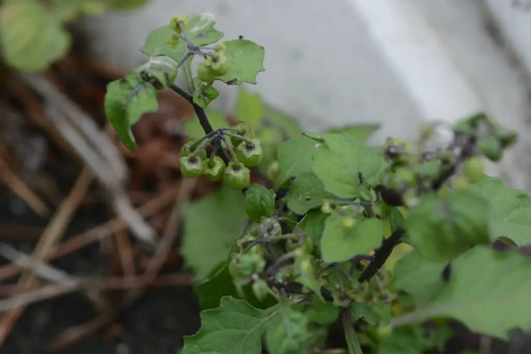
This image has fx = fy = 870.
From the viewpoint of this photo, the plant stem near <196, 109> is 20.2 cm away.
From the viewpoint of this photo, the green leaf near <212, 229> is 29.9 cm away.
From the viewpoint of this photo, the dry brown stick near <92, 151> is 35.5 cm away.
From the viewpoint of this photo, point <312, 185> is 21.8 cm away.
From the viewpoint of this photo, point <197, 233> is 29.9 cm away.
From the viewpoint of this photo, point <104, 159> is 35.3 cm away.
